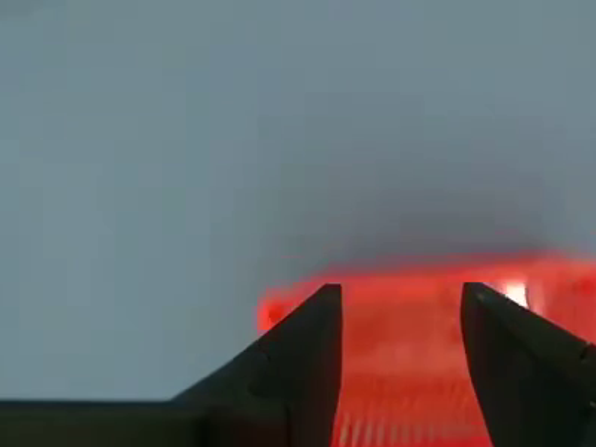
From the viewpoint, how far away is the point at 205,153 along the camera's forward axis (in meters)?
0.253

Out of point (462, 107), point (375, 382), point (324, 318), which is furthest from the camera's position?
point (375, 382)

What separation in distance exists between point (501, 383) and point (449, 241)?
0.165 m

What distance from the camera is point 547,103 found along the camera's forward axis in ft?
0.699

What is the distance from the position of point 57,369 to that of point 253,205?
160 mm

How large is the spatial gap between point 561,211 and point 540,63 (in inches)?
2.84

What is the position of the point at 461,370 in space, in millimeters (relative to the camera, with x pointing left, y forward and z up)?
(-88, 248, -79)

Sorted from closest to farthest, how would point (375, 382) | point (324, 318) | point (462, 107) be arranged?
point (324, 318), point (462, 107), point (375, 382)

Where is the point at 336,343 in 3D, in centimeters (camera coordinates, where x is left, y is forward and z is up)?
(-0.7, 8.8, -2.2)

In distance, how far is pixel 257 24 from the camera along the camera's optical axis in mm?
232

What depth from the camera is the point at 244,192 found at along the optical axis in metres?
0.254

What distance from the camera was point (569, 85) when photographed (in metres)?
0.209

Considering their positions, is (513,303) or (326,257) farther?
(326,257)

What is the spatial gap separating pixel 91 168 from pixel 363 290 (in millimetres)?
158

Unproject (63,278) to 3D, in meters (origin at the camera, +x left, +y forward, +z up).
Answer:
(0.131, 0.287, -0.031)

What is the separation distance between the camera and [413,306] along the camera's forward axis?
245 mm

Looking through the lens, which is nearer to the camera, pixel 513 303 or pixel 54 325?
pixel 513 303

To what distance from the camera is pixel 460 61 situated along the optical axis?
0.713 ft

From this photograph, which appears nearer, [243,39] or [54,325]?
[243,39]

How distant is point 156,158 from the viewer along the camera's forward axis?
0.849 ft

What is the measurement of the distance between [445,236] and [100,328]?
0.661 ft

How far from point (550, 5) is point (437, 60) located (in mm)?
56

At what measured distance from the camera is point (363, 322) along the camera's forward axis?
0.830 feet
